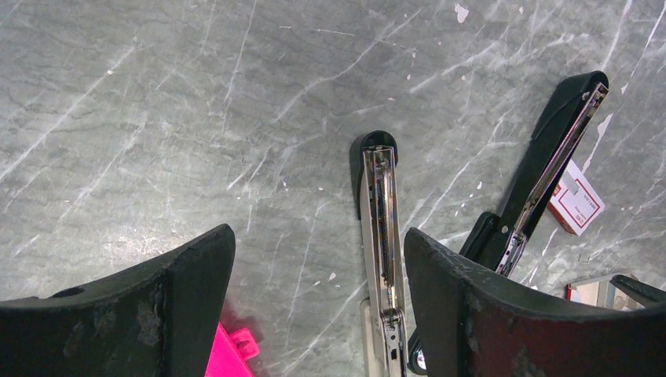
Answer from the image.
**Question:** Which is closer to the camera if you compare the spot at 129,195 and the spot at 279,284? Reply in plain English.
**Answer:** The spot at 129,195, by the look of it.

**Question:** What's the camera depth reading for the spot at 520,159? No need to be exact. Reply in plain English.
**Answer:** Roughly 11 inches.

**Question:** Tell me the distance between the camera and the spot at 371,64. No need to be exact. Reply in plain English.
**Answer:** Maybe 9 inches.

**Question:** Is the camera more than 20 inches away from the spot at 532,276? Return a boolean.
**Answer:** false

